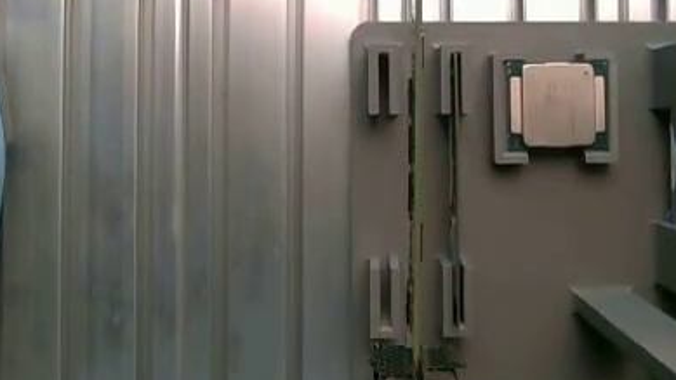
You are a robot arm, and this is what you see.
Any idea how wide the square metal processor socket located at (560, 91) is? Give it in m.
0.038 m
